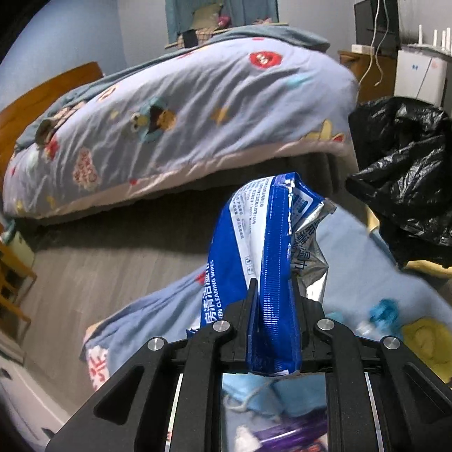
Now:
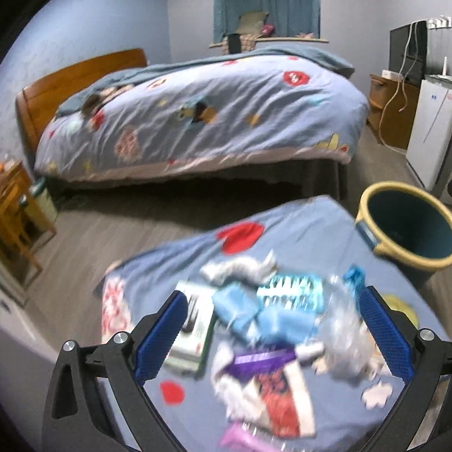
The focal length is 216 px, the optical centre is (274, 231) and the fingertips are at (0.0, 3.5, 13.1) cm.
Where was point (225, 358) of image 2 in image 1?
[249, 445]
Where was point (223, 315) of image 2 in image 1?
[233, 393]
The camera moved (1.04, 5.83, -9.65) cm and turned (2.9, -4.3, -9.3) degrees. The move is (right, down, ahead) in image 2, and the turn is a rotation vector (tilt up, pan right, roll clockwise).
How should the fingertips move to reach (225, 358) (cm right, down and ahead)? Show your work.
In image 1: (249, 445)
Lens distortion: too large to triangulate
Estimated depth ≈ 21.9 cm
Right of the camera ≈ -5.8 cm
Down from the camera ≈ 15.1 cm
Offset = (right, down, depth) − fingertips = (-5.8, 15.1, 21.9) − (0.0, 3.5, 13.1) = (-5.8, 11.6, 8.8) cm
Between the fingers? no
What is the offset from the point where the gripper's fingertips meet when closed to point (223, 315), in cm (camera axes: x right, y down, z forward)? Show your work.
In image 1: (233, 393)
Lens distortion: too large to triangulate
Estimated depth ≈ 26.9 cm
Right of the camera ≈ -6.8 cm
Down from the camera ≈ 11.4 cm
Offset = (right, down, depth) − fingertips = (-6.8, 11.4, 26.9) − (0.0, 3.5, 13.1) = (-6.8, 7.9, 13.8) cm
Between the fingers? no
